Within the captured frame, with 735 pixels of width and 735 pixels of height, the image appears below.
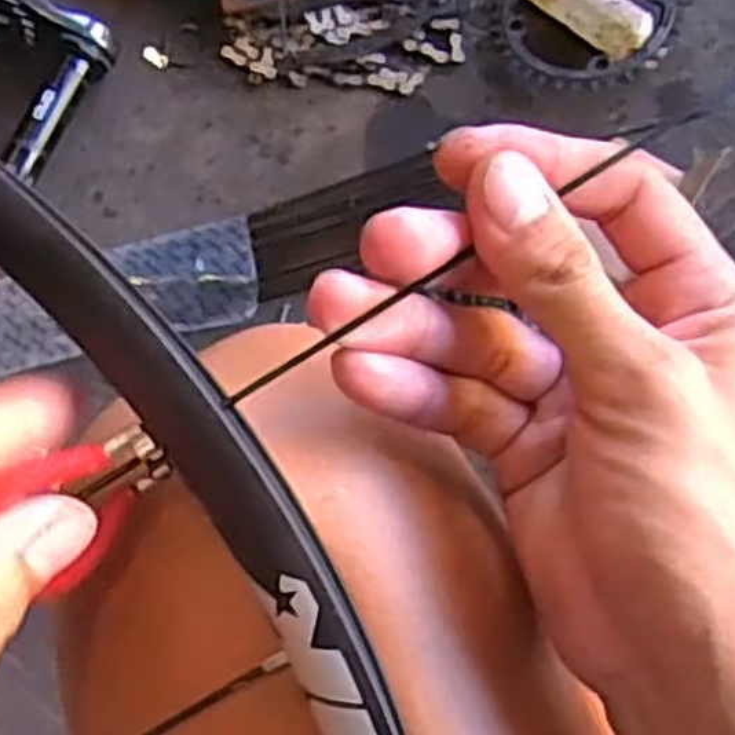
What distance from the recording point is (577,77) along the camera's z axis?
28.90 inches

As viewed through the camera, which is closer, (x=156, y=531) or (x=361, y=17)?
(x=156, y=531)

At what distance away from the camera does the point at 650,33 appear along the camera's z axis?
0.728 m

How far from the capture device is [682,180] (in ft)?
2.449

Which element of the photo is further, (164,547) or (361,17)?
(361,17)

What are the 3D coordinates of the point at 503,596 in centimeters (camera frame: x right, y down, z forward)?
(3.6, 6.1, 26.8)

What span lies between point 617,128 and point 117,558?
0.607 metres

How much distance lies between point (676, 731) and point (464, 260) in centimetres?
12.3

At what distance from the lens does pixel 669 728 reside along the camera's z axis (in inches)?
9.30

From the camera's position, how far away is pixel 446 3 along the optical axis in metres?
0.764

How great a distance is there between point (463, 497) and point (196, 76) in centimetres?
58.7

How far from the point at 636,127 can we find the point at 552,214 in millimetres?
555

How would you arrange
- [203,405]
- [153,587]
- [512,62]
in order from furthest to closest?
1. [512,62]
2. [153,587]
3. [203,405]

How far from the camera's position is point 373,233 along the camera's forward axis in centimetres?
23.4

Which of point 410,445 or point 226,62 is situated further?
point 226,62

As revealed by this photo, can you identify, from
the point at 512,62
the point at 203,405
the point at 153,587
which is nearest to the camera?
the point at 203,405

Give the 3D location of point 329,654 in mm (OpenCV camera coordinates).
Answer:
(-8, 61, 214)

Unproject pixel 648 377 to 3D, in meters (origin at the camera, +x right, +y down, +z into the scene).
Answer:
(0.062, 0.002, 0.223)

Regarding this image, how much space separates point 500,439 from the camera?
0.270 metres

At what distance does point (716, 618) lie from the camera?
0.219m

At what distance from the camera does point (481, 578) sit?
0.264 meters

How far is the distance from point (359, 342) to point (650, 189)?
3.30 inches
